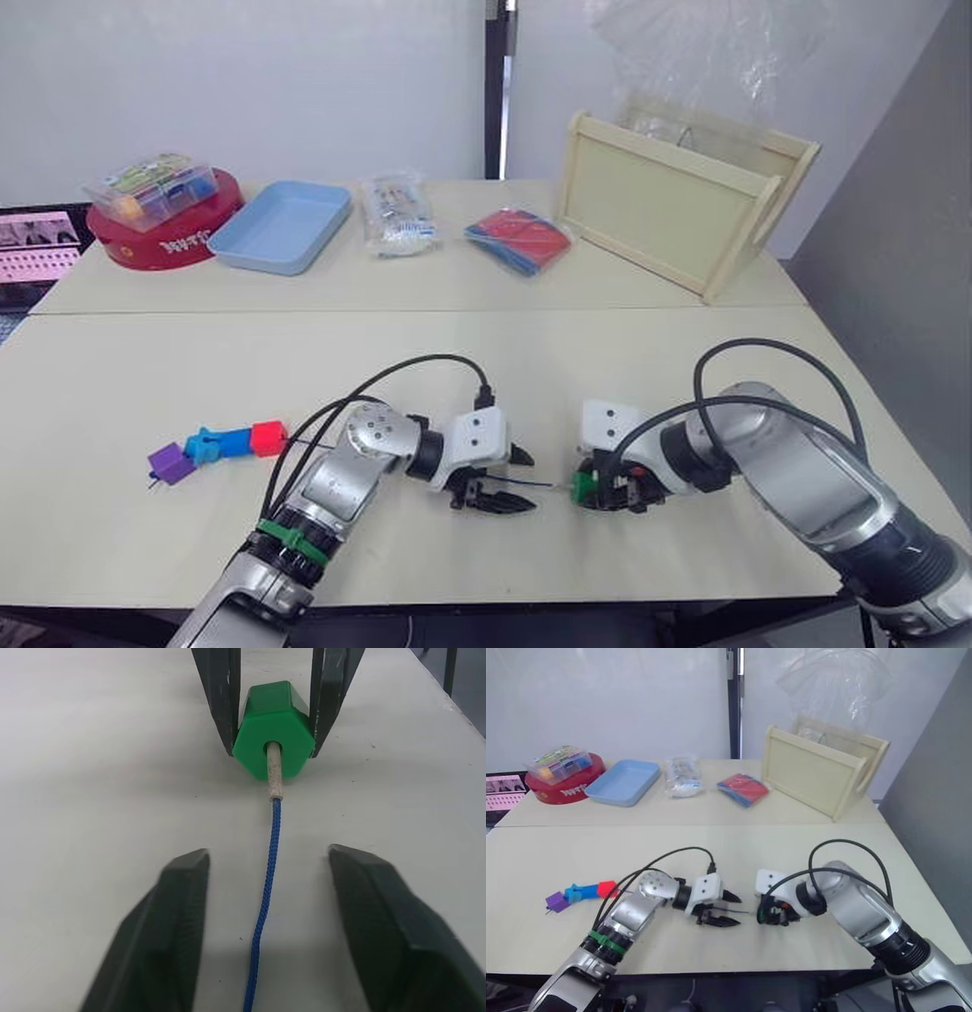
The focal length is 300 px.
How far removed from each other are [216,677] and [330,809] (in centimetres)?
6.2

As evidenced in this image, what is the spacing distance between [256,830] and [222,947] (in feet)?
0.136

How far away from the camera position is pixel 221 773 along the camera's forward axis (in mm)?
126

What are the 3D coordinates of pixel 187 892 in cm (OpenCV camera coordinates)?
(-1.3, 1.5, 6.8)

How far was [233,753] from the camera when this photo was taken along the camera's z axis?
0.365ft

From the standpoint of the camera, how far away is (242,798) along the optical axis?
118mm

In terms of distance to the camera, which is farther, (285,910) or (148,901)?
(285,910)

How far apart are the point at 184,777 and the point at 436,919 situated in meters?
0.100

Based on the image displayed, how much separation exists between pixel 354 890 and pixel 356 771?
63mm

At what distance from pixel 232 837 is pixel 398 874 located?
0.182ft

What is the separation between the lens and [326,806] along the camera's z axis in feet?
0.374

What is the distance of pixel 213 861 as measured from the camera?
0.337 ft

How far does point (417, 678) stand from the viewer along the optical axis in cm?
15.8

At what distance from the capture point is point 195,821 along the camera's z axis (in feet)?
0.371

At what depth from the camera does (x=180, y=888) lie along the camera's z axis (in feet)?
0.225

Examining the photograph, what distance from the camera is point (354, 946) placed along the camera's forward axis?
74 mm

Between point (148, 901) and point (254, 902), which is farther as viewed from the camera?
point (254, 902)

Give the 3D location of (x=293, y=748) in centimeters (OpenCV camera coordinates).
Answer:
(1.8, -2.9, 10.7)

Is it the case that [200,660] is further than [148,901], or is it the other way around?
[200,660]

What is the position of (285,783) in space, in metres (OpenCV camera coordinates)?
(0.017, -0.019, 0.122)
